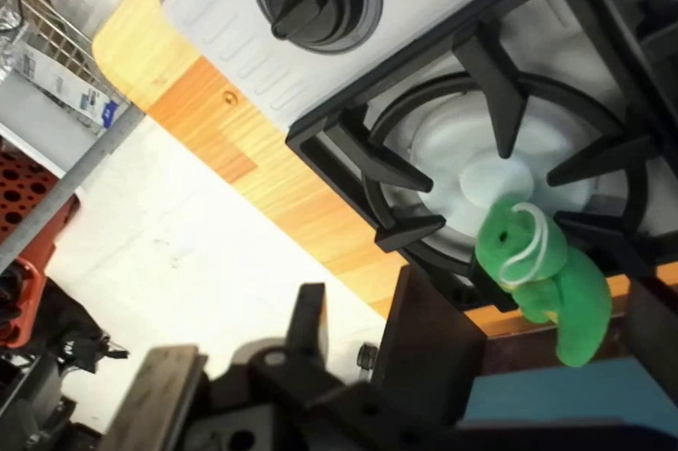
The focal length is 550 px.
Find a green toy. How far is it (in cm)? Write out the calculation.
Position in the image: (584, 300)
Edges: (490, 208), (602, 341)
Apparent size = sqrt((602 - 490)**2 + (341 - 208)**2) = 174 px
Real size ~ 6.7 cm
Depth = focal length * real size / apparent size = 550 * 6.7 / 174 = 21.2 cm
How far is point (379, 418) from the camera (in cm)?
8.8
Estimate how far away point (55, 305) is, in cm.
204.8
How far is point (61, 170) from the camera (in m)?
0.92
